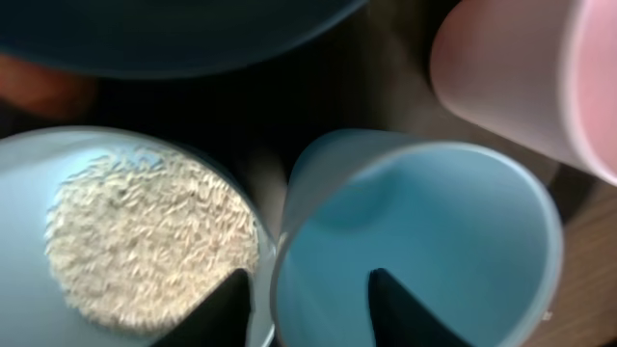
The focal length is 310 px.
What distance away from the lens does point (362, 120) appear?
0.149 metres

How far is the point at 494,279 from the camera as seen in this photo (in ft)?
0.311

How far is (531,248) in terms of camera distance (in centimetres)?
8.5

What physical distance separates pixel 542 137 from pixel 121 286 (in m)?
0.173

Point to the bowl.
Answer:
(24, 183)

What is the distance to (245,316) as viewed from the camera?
8.7 centimetres

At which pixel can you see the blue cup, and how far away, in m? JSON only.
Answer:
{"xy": [434, 231], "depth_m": 0.122}

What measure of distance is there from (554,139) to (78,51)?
13.1 centimetres

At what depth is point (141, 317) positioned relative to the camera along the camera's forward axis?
14.8 cm

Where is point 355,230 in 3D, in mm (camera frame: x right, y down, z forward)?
(22, 29, 158)

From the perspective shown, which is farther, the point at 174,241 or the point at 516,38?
the point at 174,241

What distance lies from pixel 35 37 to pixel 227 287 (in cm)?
8.8

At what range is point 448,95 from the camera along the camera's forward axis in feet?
0.444

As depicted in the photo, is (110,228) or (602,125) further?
(110,228)

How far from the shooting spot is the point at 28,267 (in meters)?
0.126

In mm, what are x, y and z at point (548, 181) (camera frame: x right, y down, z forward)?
(133, 4, 173)

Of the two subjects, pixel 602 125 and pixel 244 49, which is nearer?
pixel 602 125

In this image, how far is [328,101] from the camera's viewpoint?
145mm

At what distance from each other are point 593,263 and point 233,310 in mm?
238
